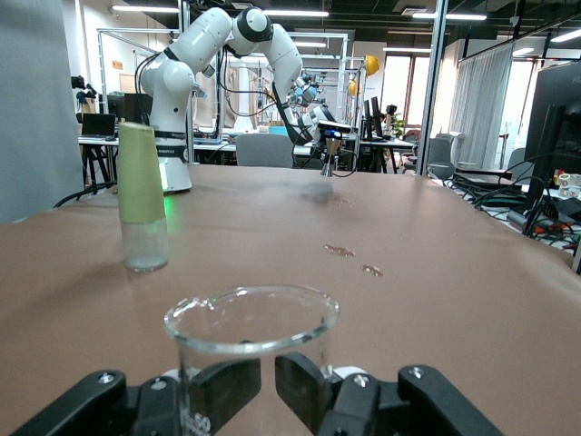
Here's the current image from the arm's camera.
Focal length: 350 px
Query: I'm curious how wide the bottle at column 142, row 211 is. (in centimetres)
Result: I'd estimate 6.5 cm.
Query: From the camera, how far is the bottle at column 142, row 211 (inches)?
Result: Estimated at 21.8 in.
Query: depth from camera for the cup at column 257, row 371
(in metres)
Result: About 0.097 m.
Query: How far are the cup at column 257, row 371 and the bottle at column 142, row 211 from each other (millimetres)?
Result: ~513 mm
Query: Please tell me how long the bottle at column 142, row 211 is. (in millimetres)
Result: I'd say 237 mm.
